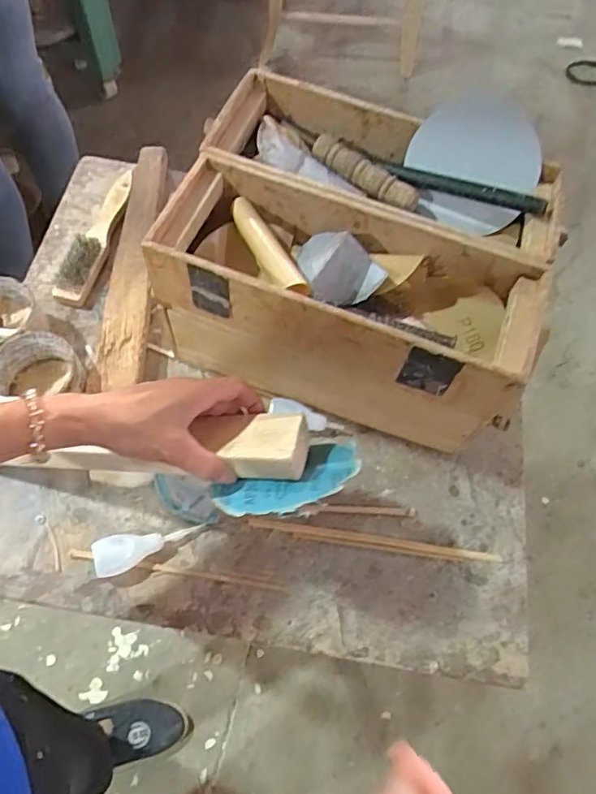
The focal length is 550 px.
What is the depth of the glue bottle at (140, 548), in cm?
50.1
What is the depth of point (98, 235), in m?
0.627
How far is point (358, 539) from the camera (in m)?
0.523
